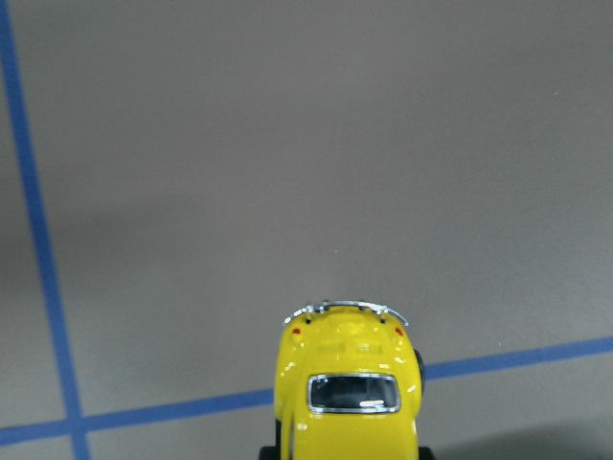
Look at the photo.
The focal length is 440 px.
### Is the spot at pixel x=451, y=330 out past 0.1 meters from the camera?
Yes.

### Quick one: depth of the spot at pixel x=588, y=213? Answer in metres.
0.272

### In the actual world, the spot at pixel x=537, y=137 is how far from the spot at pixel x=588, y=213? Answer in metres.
0.057

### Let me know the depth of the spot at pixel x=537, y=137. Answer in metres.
0.270

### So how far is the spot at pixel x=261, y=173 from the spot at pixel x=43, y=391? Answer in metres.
0.186

